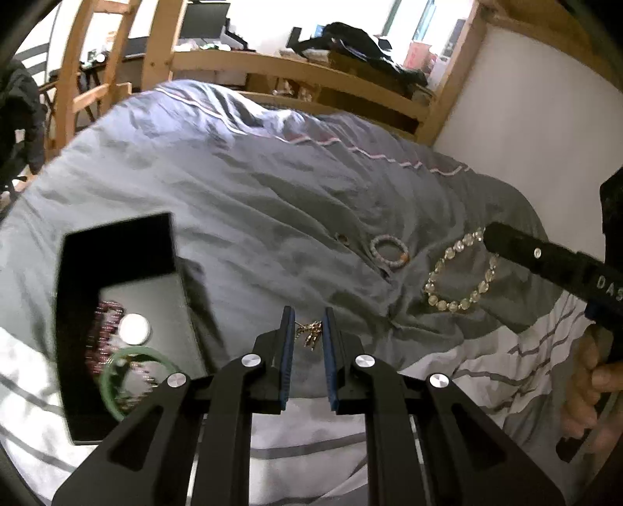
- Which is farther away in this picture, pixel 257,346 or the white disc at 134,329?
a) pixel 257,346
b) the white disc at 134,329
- b
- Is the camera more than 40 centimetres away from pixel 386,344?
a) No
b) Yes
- a
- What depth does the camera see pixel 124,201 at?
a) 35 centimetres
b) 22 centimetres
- b
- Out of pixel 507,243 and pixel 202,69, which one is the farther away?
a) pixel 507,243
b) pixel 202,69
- b
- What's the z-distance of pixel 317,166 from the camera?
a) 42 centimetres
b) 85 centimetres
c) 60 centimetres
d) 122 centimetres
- a
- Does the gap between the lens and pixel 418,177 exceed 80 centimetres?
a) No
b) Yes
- a
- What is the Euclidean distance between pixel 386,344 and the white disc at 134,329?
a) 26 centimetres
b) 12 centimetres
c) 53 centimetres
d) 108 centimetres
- a
